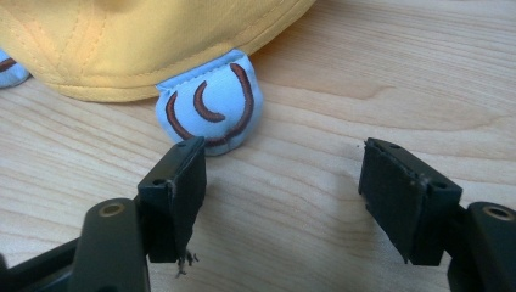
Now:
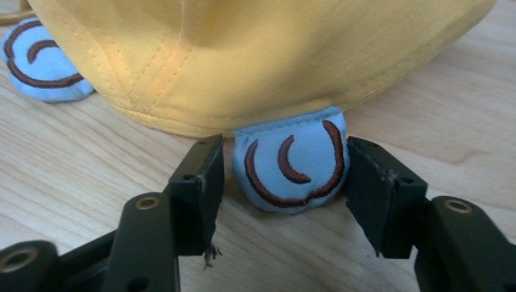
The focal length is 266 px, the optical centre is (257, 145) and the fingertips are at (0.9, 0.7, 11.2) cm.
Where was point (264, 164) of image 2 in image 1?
[183, 109]
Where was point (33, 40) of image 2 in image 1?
out of view
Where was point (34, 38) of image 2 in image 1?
out of view
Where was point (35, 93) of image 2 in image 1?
out of view
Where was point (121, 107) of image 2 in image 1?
[53, 83]
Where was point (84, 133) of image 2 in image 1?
[21, 113]
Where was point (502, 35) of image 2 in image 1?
out of view
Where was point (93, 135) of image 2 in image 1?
[30, 114]
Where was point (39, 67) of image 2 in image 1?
out of view
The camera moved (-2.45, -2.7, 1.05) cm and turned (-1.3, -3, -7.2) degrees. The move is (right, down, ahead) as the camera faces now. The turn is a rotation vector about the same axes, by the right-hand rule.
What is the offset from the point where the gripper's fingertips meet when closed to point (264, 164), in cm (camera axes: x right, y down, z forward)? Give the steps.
Match in image 1: (183, 109)
Lens distortion: small
Without the rotation = (183, 109) rotated by (1.3, 3, 7.2) degrees = (203, 95)
Disparity in y = 95 − 164 = -69 px
Pixels from centre = 95 − 145 = -50 px
Depth = (focal length × move down − pixels from centre × move ahead) ÷ disparity = (266 × (-2.7) − (-50) × 1.05) ÷ (-69) = (-718.2 − (-52.5)) ÷ (-69) = -665.7 ÷ (-69) = 9.6 cm
Right of the camera = (x − centre x) × depth ÷ focal length = (264 − 257) × 9.6 ÷ 266 = 0.3 cm
Down from the camera = (y − centre y) × depth ÷ focal length = (164 − 145) × 9.6 ÷ 266 = 0.7 cm
From the fingertips = (right, down, depth) − fingertips = (0.3, 0.7, 9.6) − (0.9, 0.7, 11.2) = (-0.6, 0.0, -1.6) cm
Between the fingers? yes
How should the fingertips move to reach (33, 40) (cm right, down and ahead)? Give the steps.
Match in image 1: out of view, so can't triangulate
Depth ≈ 13.1 cm
Right of the camera ≈ -11.2 cm
Down from the camera ≈ -5.2 cm
From the fingertips = (right, down, depth) − fingertips = (-11.2, -5.2, 13.1) − (0.9, 0.7, 11.2) = (-12.1, -5.9, 1.9) cm
Between the fingers? no
